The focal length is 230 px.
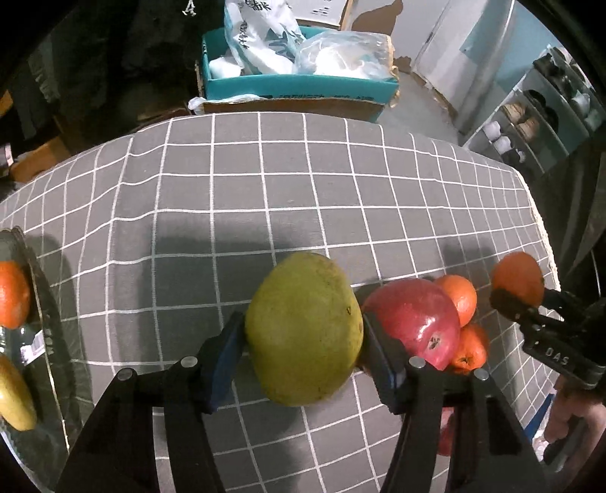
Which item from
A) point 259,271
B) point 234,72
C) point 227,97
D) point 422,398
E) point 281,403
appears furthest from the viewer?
point 234,72

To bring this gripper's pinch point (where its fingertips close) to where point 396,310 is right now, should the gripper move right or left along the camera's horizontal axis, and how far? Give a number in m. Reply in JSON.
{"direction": "right", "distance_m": 0.051}

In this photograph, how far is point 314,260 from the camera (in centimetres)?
11.2

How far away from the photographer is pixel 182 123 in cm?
16.1

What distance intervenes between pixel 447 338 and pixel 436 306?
0.071ft

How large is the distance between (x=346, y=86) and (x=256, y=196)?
0.989ft

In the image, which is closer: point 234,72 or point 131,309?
point 131,309

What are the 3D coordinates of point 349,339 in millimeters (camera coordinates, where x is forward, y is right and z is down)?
(89, 19, 34)

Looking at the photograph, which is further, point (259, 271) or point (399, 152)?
point (399, 152)

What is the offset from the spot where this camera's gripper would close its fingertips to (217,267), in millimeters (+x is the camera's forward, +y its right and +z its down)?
(13, -53, -27)

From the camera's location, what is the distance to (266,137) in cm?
18.1

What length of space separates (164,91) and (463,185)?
762 mm

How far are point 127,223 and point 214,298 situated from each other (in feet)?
0.275

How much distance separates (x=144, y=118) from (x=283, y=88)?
1.633ft

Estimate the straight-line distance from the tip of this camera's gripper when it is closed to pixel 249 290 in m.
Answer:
0.039

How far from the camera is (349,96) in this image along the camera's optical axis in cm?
33.6

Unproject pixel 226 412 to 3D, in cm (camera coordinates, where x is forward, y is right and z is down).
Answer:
(11.2, -4.6, 9.5)

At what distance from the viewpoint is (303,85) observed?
29.2 cm

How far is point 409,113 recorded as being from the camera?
948 mm

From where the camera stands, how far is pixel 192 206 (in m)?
0.148

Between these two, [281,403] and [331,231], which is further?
[331,231]

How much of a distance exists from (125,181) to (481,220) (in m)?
0.387

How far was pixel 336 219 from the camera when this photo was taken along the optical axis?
0.184 m

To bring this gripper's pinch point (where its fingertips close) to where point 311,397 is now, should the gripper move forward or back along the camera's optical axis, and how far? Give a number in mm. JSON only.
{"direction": "back", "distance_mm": 42}

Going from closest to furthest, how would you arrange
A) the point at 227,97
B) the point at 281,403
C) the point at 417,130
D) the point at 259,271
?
1. the point at 281,403
2. the point at 259,271
3. the point at 227,97
4. the point at 417,130

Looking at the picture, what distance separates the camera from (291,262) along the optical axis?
112 millimetres

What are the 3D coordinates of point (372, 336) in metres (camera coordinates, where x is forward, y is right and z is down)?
(0.089, 0.029, 0.034)
